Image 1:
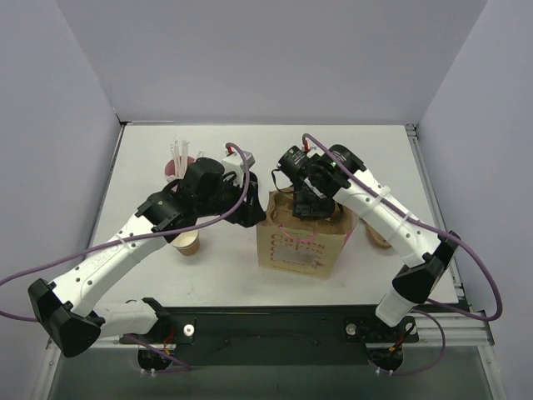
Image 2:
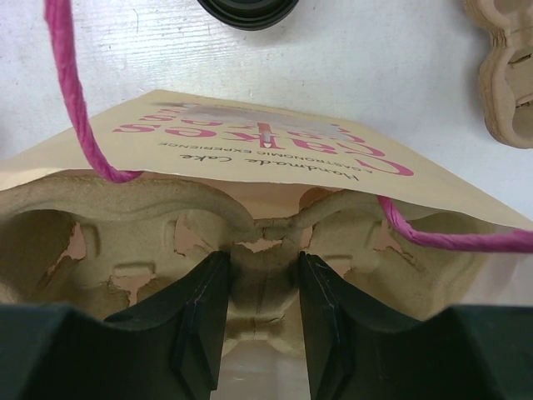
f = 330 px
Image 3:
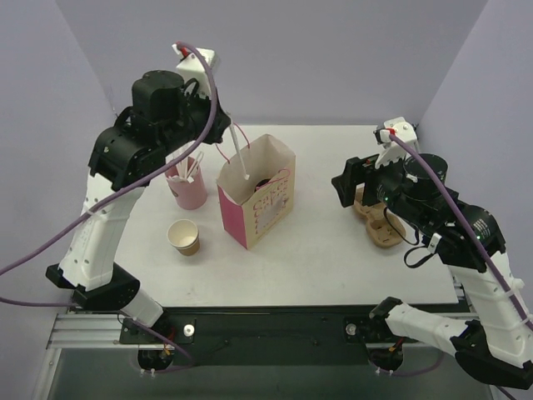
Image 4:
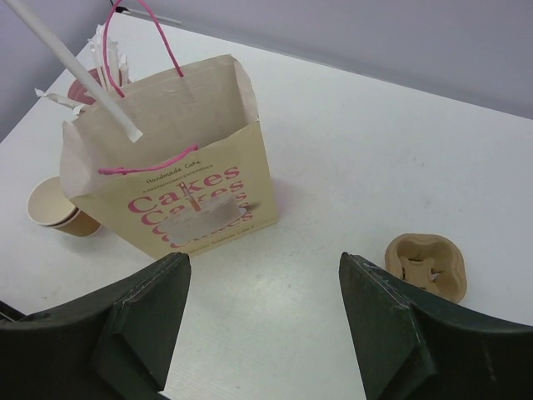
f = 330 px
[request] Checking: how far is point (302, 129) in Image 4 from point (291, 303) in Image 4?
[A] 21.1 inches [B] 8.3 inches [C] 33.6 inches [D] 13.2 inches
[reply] D
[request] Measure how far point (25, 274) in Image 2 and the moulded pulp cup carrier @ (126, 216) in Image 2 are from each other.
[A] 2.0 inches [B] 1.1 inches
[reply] A
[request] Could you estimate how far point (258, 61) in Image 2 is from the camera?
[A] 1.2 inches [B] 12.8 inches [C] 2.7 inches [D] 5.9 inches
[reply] B
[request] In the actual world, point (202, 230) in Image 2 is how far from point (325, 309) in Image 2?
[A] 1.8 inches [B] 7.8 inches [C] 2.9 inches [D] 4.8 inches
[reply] C
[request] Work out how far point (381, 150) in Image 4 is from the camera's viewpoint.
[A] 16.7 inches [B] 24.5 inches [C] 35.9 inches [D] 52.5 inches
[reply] B
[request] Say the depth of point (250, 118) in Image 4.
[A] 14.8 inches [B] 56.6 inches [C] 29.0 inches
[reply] A
